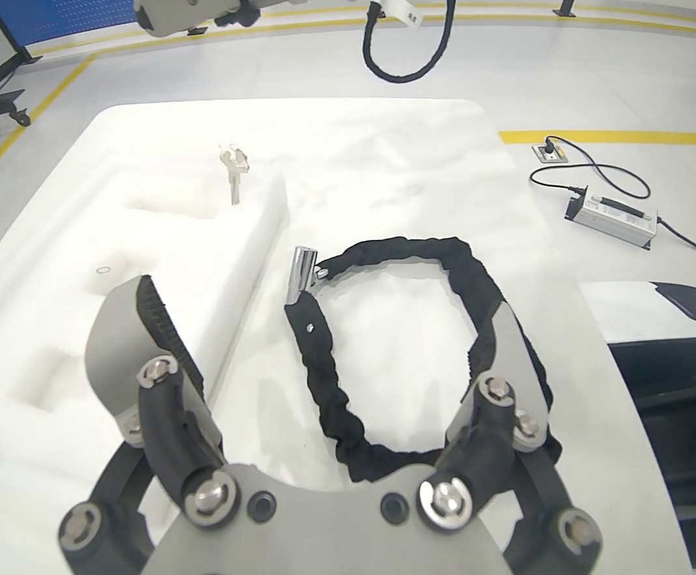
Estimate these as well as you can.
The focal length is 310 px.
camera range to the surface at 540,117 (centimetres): 152.1
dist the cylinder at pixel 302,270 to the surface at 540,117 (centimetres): 179.4
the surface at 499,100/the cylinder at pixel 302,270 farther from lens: surface at 499,100
